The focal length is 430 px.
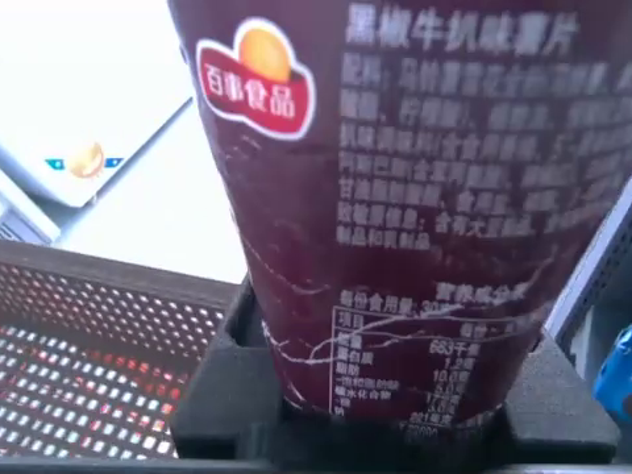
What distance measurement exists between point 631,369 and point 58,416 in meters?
0.543

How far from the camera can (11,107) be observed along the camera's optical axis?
1134 mm

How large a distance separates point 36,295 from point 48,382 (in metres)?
0.065

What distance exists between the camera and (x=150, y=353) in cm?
30.6

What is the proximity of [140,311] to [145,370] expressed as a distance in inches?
2.31

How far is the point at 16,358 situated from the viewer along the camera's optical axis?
0.338 meters

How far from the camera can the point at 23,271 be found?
0.299 metres

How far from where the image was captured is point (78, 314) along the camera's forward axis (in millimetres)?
308

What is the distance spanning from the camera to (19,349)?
34.3 centimetres

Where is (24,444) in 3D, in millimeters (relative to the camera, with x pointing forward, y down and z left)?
(297, 140, 196)

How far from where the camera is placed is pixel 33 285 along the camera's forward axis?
303mm

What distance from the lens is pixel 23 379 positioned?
0.327 meters

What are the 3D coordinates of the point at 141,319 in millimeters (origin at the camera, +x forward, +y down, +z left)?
(285, 53, 112)
